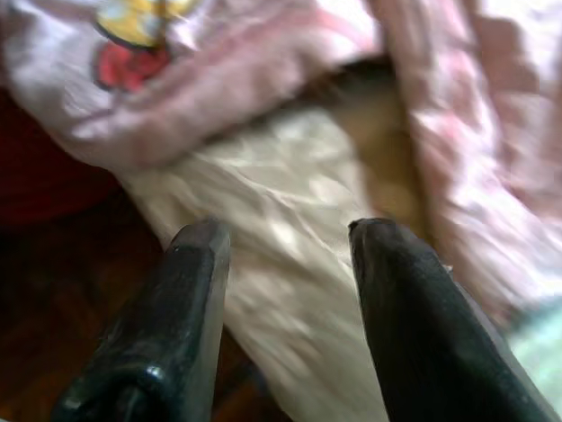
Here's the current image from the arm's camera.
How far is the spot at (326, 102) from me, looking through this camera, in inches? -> 9.0 in
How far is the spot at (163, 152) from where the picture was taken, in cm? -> 23.0 cm
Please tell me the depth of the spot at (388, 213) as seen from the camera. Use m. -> 0.207 m
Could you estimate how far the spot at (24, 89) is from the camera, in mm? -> 222 mm
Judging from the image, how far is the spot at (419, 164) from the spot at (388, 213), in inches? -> 1.3 in
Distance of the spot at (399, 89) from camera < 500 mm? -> yep
